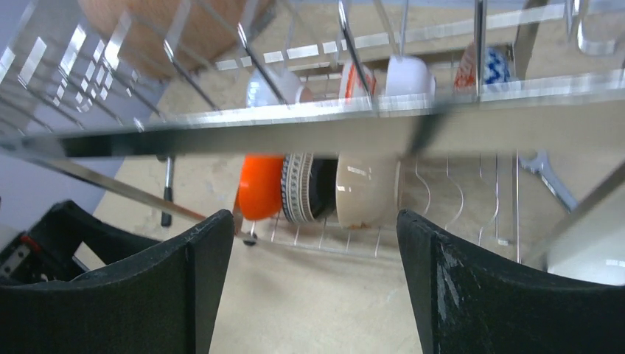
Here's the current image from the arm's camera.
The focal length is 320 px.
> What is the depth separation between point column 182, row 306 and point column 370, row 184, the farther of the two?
Around 246 mm.
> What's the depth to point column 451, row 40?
Around 518 mm.
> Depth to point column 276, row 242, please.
Around 511 mm.
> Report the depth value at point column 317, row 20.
Around 654 mm.
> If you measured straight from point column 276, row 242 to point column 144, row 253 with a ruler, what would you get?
Around 428 mm.
